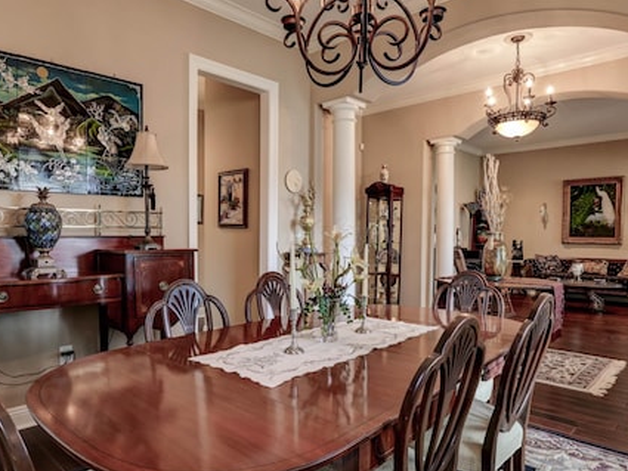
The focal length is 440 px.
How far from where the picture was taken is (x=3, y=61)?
2528 mm

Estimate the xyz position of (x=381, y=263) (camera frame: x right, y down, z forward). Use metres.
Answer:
(0.91, 0.39, 6.11)

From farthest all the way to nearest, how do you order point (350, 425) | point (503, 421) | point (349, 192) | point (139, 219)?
point (349, 192) → point (139, 219) → point (503, 421) → point (350, 425)

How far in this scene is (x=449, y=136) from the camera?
5.99m

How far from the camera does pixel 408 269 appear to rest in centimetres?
628

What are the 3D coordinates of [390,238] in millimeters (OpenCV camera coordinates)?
(1032, 51, 6142)

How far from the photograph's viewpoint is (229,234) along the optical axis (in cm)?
466

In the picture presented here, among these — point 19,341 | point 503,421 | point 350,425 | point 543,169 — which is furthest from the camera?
point 543,169

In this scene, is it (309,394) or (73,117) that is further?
(73,117)

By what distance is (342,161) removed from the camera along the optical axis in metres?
4.37

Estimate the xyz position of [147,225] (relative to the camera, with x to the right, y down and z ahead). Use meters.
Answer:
(-1.16, -0.07, 3.00)

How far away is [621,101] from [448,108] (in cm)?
247

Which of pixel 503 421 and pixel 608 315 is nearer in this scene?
pixel 503 421

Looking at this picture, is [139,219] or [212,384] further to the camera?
[139,219]

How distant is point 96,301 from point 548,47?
4843mm

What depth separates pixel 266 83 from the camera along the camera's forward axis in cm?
409

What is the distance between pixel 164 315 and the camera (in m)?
2.03

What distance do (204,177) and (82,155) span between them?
2241 mm

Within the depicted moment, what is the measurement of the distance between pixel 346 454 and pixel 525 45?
4.80 metres

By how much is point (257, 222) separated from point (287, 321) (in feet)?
7.00

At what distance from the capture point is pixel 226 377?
1439 mm

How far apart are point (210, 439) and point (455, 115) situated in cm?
566

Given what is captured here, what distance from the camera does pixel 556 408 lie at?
3.19m
